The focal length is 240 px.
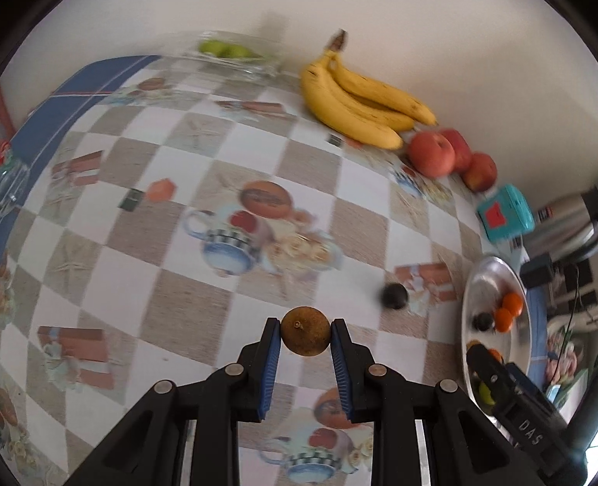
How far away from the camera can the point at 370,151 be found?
0.299 meters

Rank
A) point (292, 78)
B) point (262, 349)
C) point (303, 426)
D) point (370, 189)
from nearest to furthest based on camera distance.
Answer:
1. point (262, 349)
2. point (303, 426)
3. point (370, 189)
4. point (292, 78)

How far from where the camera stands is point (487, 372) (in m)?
0.111

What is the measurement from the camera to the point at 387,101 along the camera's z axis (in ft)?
0.954

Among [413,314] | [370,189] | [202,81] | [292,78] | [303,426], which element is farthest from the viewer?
[292,78]

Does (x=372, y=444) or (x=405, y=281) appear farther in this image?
(x=405, y=281)

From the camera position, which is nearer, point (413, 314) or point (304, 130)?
point (413, 314)

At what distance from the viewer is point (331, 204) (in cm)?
24.0

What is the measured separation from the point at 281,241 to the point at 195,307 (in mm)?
94

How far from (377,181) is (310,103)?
13.6cm

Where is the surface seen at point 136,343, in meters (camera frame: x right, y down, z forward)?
(-0.128, 0.075, 0.142)

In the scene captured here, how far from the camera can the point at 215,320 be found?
0.555 ft

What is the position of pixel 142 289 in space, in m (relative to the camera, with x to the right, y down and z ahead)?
(-0.128, 0.035, 0.161)

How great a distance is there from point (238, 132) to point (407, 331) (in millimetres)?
283

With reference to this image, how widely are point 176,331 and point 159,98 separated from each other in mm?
304

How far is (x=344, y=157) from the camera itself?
273 mm

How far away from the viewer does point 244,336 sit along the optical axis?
17.0 cm

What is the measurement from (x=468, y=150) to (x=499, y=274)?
0.214 metres

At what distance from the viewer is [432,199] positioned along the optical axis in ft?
0.976

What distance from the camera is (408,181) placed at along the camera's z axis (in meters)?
0.295

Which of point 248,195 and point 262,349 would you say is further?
point 248,195

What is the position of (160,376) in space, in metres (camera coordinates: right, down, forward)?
(-0.107, 0.099, 0.137)

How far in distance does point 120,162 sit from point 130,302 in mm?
155
